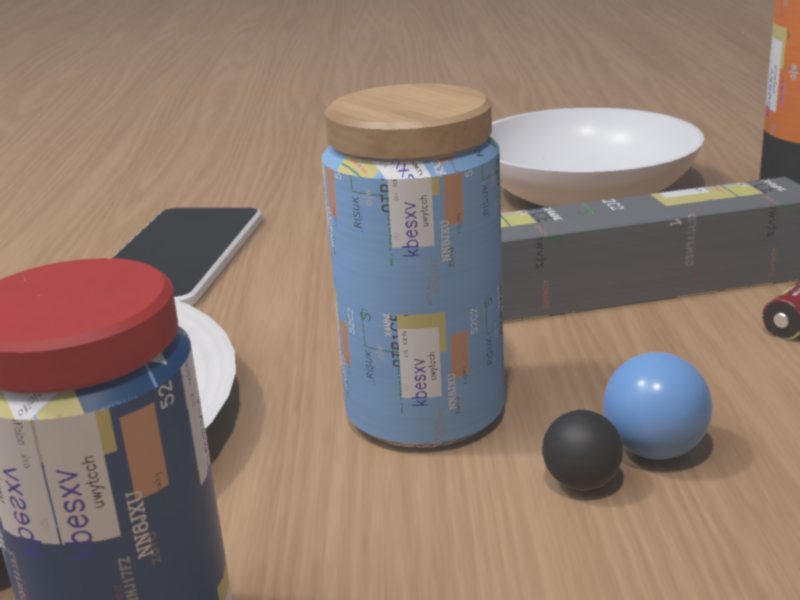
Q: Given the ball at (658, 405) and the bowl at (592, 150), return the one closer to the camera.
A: the ball
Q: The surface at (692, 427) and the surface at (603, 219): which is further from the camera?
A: the surface at (603, 219)
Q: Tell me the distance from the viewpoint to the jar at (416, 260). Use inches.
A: 15.5 in
